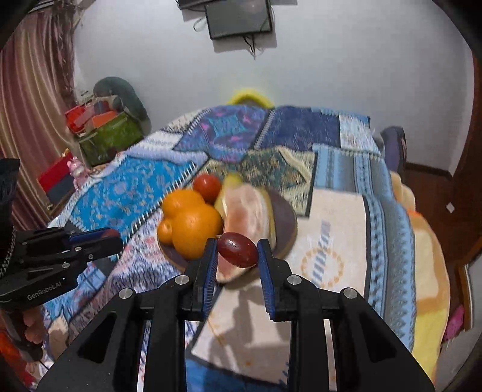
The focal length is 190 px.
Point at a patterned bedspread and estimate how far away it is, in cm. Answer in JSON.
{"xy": [320, 157], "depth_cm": 35.3}
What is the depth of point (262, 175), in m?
0.35
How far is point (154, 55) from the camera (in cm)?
99.8
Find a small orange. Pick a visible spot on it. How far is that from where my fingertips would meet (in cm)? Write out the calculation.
Where the fingertips would meet: pixel (236, 251), depth ≈ 12.9 cm
Small orange: pixel (196, 223), depth ≈ 18.7 cm
Forward = object depth - fingertip depth = 18.7 - 12.9 = 5.8 cm
Right of the fingertips ≈ -4.1 cm
Down from the fingertips ≈ -1.2 cm
Total distance = √(forward² + right² + down²) = √(5.8² + (-4.1)² + (-1.2)²) = 7.2 cm
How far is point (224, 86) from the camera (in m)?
1.12
